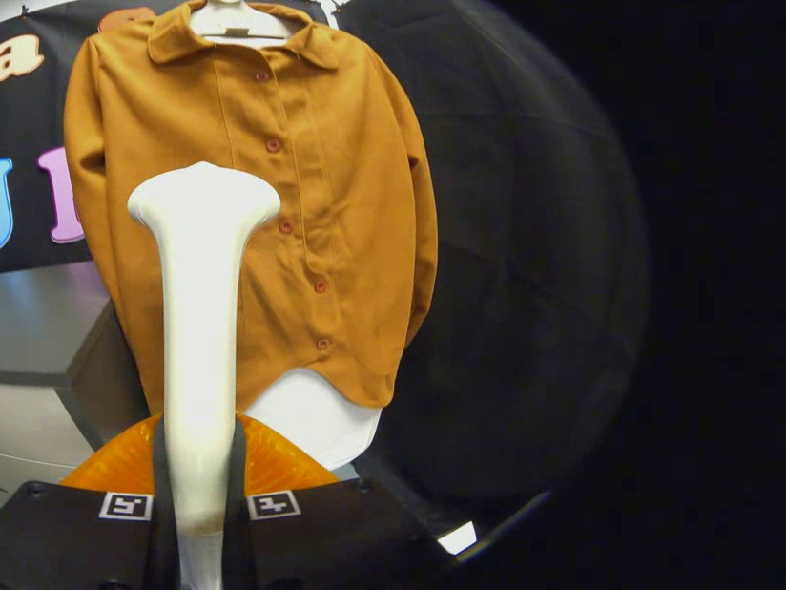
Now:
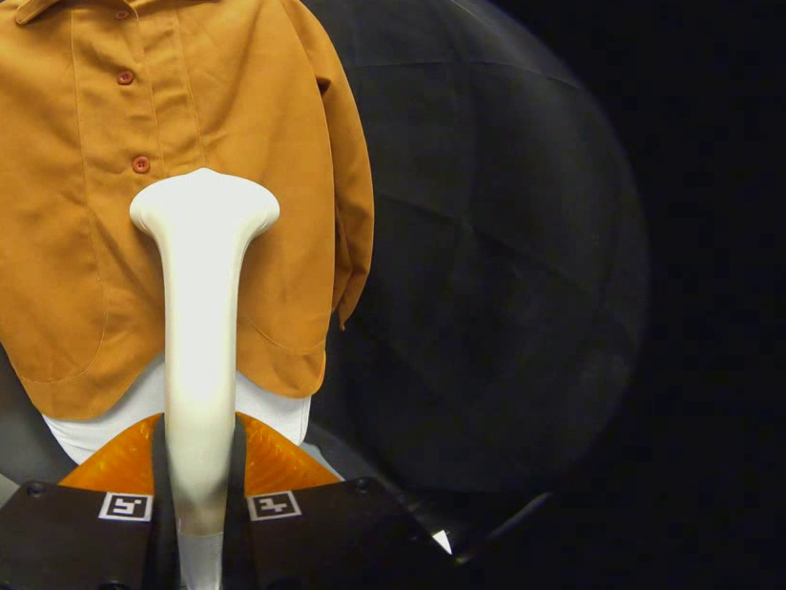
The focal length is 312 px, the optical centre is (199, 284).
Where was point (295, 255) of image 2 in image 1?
[386, 300]
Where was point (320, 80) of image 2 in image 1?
[411, 158]
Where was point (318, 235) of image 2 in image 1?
[403, 284]
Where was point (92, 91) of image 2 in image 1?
[245, 154]
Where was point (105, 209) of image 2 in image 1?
[253, 260]
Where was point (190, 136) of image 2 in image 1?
[324, 205]
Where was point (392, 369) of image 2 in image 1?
[432, 392]
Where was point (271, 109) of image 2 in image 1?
[377, 183]
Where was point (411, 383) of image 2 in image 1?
[448, 403]
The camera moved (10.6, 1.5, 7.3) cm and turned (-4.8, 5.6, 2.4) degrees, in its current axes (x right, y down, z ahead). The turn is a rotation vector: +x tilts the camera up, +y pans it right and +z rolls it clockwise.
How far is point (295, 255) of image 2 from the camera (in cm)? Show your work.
In image 1: (386, 300)
Lens distortion: too large to triangulate
Depth ≈ 28.3 cm
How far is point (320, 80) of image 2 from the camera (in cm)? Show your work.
In image 1: (411, 158)
Lens distortion: too large to triangulate
Depth ≈ 23.0 cm
